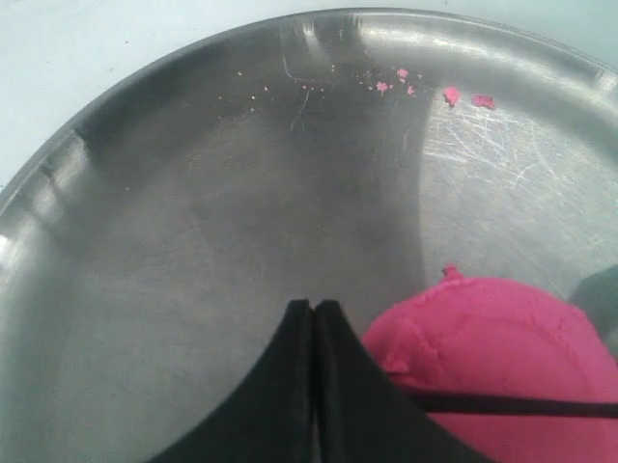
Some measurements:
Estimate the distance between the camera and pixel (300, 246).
~0.155 meters

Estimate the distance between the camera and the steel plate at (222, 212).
~0.159 meters

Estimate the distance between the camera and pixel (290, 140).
~0.176 meters

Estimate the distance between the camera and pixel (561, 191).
~0.173 meters

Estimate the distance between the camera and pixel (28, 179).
~0.143 meters

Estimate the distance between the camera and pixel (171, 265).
~0.147 meters

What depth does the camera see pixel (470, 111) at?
~0.190 meters

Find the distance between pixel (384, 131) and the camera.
~0.182 meters

